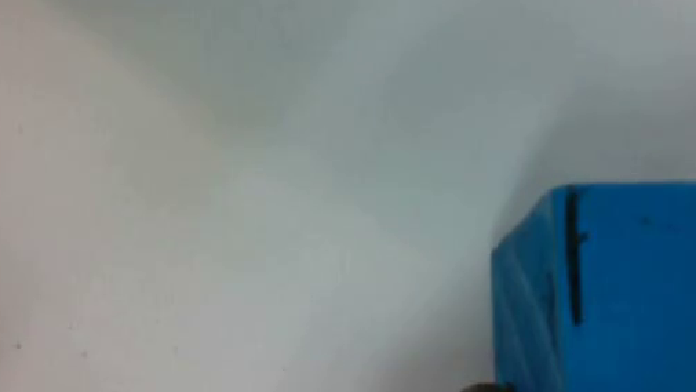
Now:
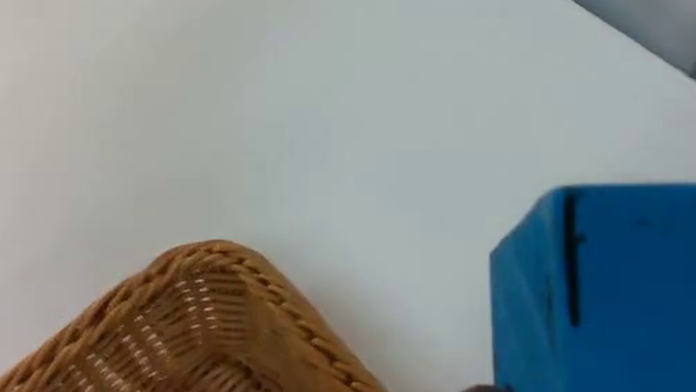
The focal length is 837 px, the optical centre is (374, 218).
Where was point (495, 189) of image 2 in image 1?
out of view
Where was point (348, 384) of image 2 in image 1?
out of view
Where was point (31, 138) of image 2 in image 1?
out of view
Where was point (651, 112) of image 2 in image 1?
out of view
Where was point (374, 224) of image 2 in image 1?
out of view
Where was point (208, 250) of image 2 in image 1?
out of view
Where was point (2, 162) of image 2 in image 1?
out of view
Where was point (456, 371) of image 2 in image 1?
out of view
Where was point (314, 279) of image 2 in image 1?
out of view
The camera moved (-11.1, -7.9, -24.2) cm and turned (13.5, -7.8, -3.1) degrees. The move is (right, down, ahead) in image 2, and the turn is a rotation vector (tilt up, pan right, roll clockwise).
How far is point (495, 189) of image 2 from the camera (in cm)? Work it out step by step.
Match in image 1: out of view, so can't triangulate
Depth by eye ~ 45.1 cm
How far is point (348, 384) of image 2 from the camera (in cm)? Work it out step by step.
Match in image 1: out of view, so can't triangulate
Depth by eye ~ 34.7 cm
